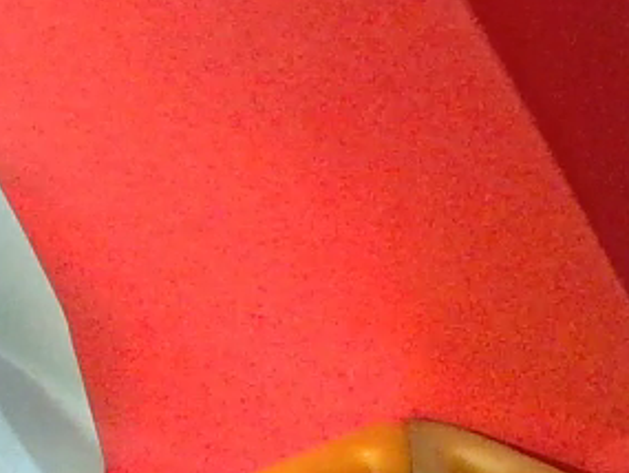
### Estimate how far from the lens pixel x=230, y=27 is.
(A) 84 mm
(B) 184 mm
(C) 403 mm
(A)

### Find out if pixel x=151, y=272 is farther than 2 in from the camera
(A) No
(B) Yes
(B)

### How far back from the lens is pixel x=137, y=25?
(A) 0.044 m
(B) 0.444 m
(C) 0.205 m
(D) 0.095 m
(D)

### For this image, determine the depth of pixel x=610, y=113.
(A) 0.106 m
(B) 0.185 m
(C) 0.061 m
(C)

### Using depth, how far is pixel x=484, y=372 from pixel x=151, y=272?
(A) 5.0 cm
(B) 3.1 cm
(A)

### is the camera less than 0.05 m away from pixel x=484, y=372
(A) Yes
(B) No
(B)

